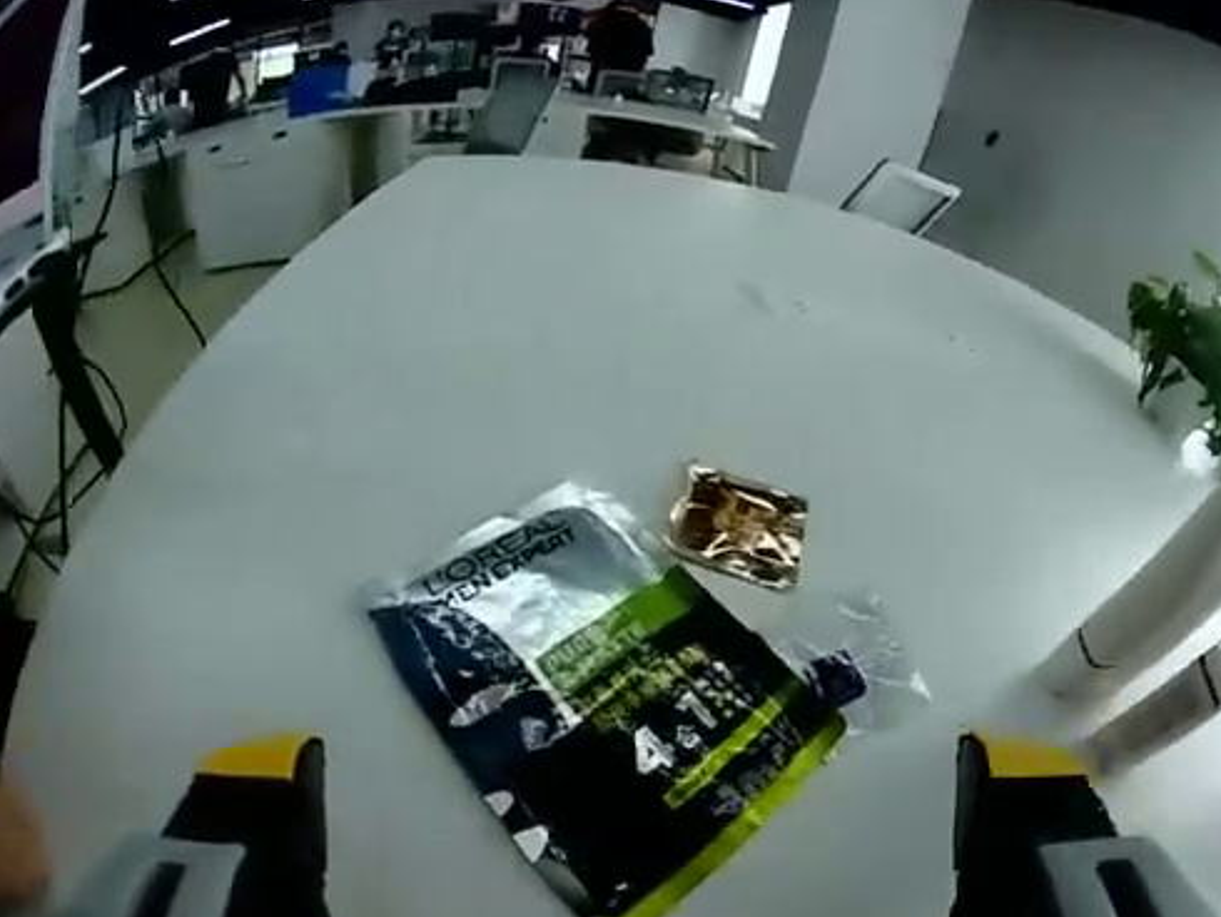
**Question:** how far away is the small gold packet from the camera in this shot
Answer in a sentence.
**Answer:** The camera is separated from the small gold packet by 244 mm.

**Question:** Any idea how wide the small gold packet is? Answer in a sentence.
**Answer:** Edge to edge, the small gold packet spans 63 mm.

